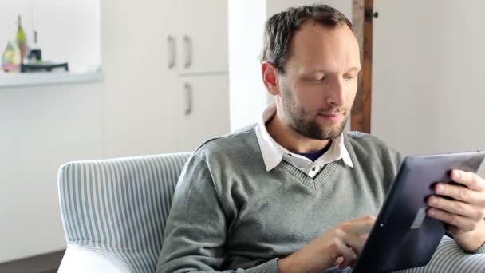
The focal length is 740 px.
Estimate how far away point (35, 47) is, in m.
3.291
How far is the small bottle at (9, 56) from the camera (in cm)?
321.7
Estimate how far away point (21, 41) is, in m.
3.291
